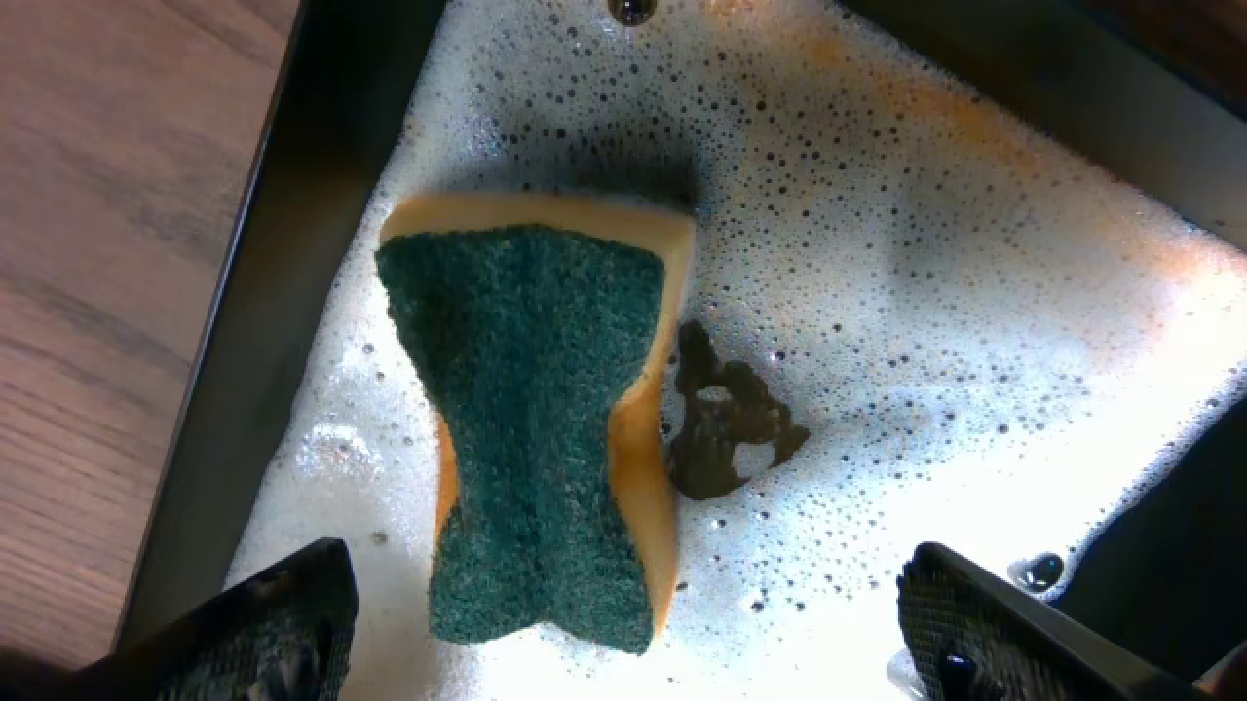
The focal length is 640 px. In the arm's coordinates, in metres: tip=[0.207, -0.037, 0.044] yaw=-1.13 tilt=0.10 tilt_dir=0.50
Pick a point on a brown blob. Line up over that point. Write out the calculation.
Brown blob: pixel (725, 433)
Going straight down, the gripper lands at: (623, 487)
Gap right in the picture ~ 0.023 m
Gap up in the picture ~ -0.002 m
Picture right, in the arm's axes = (cos(yaw), sin(yaw)) = (cos(-1.13), sin(-1.13)) = (0.427, -0.904)
Picture up, in the arm's axes = (-sin(yaw), cos(yaw)) = (0.904, 0.427)
Move = gap right * picture right + gap up * picture up = 0.023 * (0.427, -0.904) + (-0.002) * (0.904, 0.427) = (0.008, -0.022) m
Target = tip + move = (0.207, -0.037) + (0.008, -0.022) = (0.215, -0.059) m
Distance to move = sqrt(0.008**2 + (-0.022)**2) = 0.023 m
Lined up already (within 0.02 m)? 0.023 >= 0.02, so no
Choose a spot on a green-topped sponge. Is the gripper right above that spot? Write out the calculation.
Green-topped sponge: pixel (536, 439)
Going straight down, the gripper lands at: (623, 487)
Gap right in the picture ~ -0.015 m
Gap up in the picture ~ 0.010 m
Picture right, in the arm's axes = (cos(yaw), sin(yaw)) = (cos(-1.13), sin(-1.13)) = (0.427, -0.904)
Picture up, in the arm's axes = (-sin(yaw), cos(yaw)) = (0.904, 0.427)
Move = gap right * picture right + gap up * picture up = -0.015 * (0.427, -0.904) + 0.010 * (0.904, 0.427) = (0.003, 0.018) m
Target = tip + move = (0.207, -0.037) + (0.003, 0.018) = (0.210, -0.019) m
Distance to move = sqrt(0.003**2 + 0.018**2) = 0.018 m
Lined up (within 0.02 m)? 0.018 < 0.02, so yes
